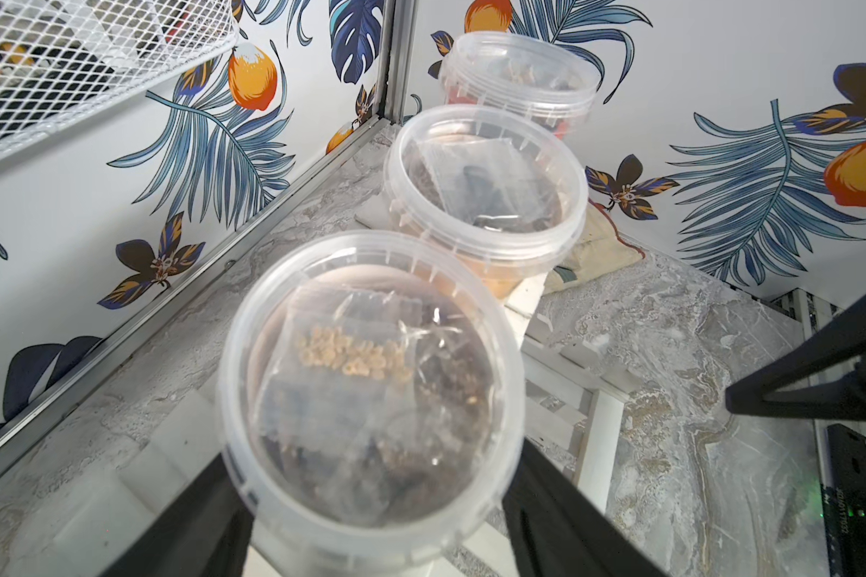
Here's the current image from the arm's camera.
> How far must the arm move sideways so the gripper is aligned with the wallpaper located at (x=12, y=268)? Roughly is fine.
left 33 centimeters
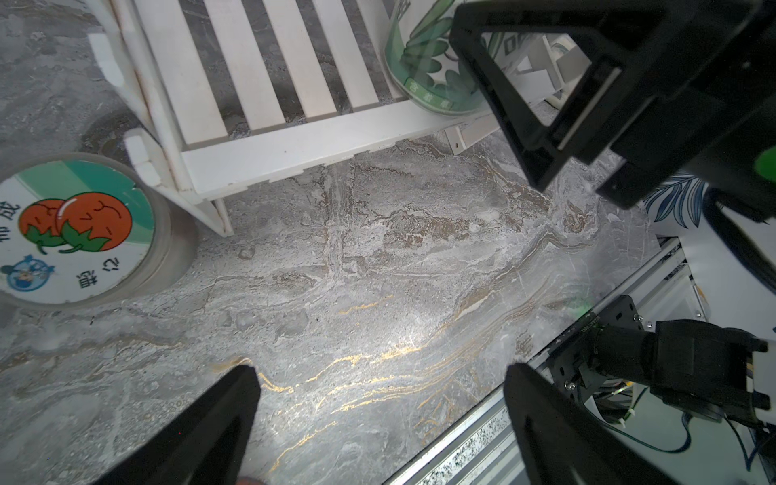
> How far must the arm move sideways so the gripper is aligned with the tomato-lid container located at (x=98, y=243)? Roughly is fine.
left 16 centimeters
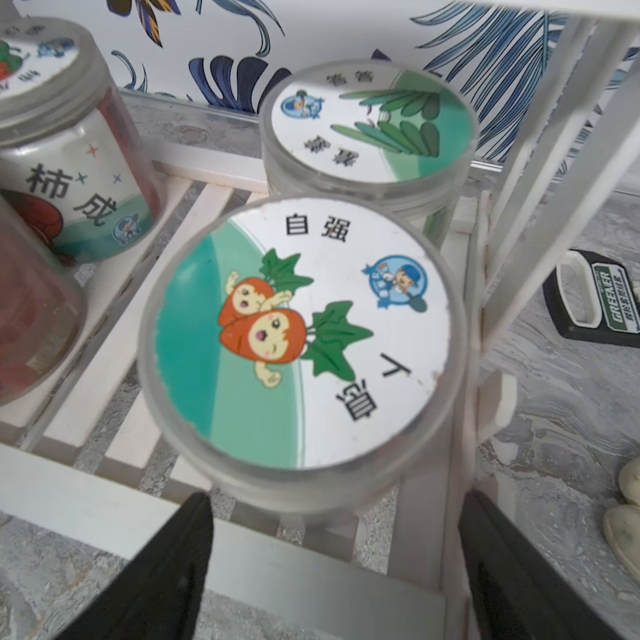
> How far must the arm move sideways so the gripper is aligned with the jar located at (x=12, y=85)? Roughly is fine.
left 14 centimeters
